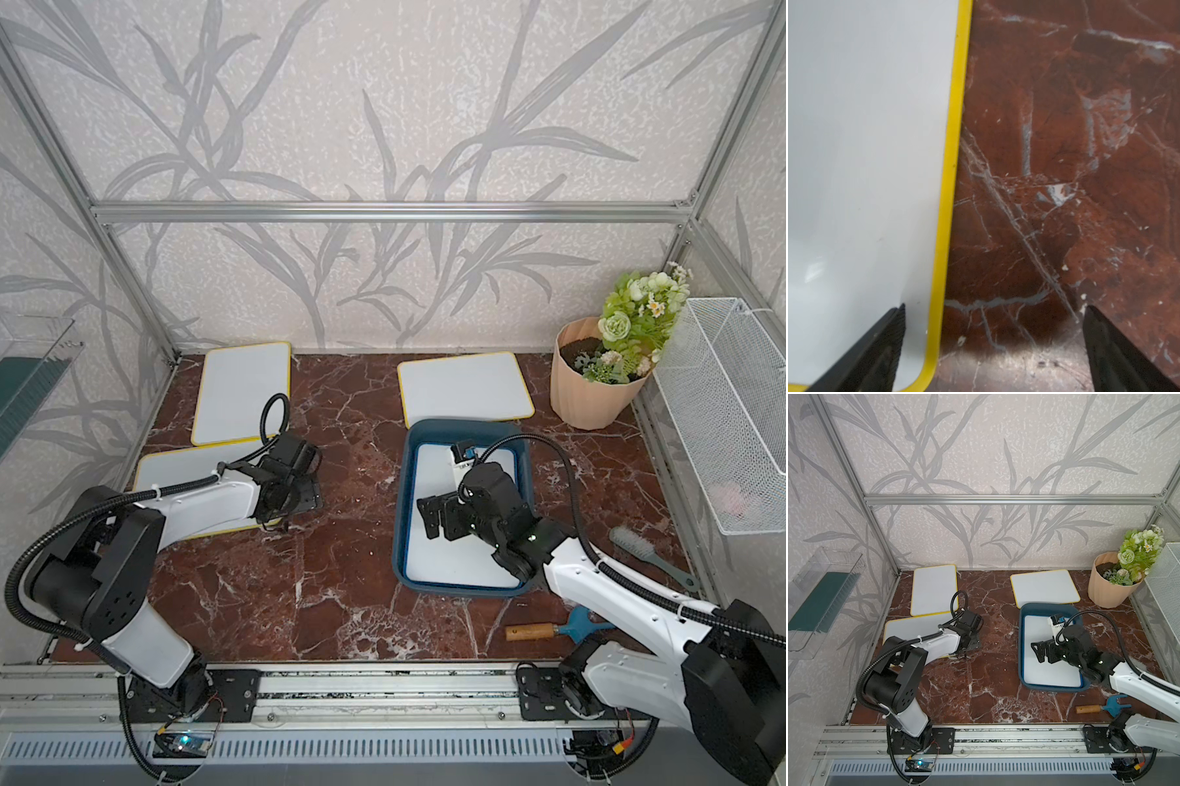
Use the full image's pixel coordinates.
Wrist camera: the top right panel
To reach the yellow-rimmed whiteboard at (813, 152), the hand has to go left.
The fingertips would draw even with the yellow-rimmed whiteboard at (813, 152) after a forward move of 3 cm.
